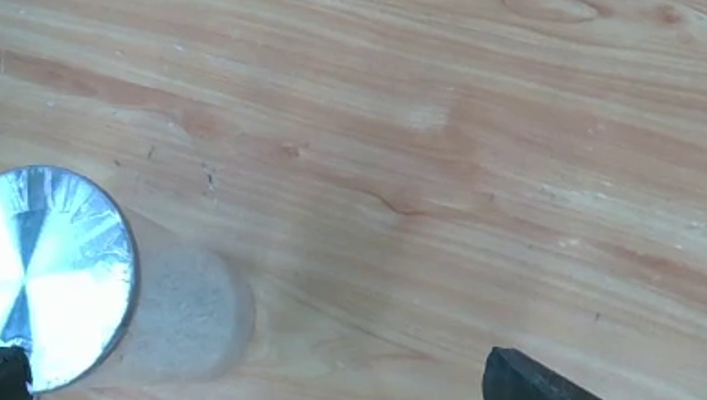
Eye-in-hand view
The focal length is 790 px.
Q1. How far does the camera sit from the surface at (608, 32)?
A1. Approximately 14.8 in

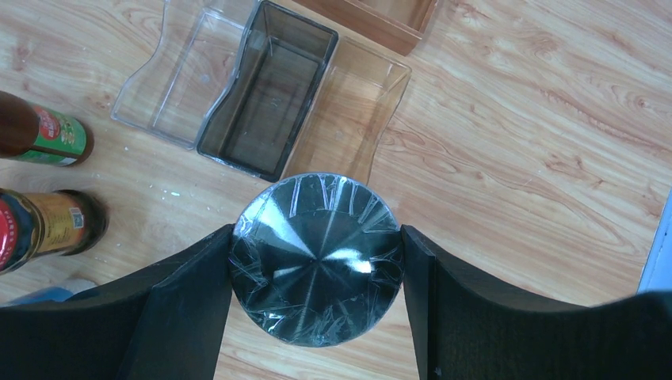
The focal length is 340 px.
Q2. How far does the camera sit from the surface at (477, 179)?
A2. Approximately 16.4 in

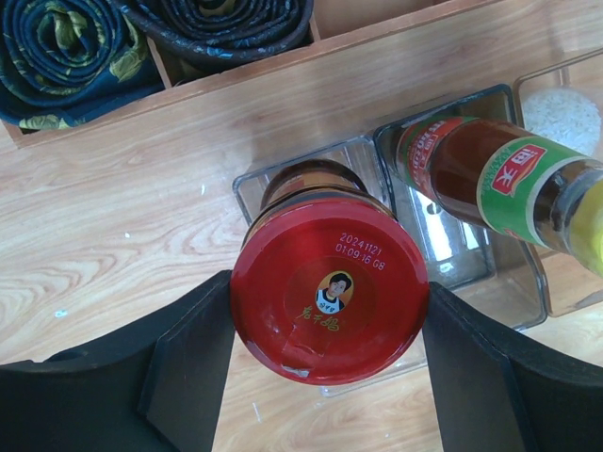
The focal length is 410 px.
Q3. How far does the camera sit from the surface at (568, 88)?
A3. Approximately 9.7 in

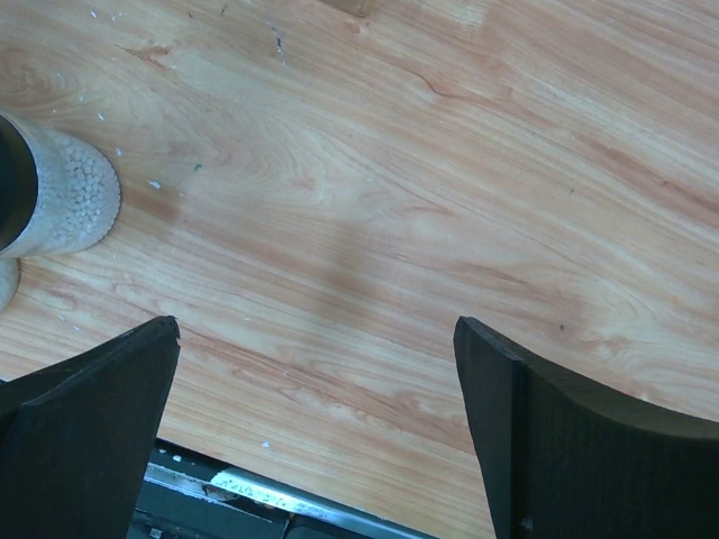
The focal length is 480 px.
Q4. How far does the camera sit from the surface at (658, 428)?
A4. Approximately 2.6 in

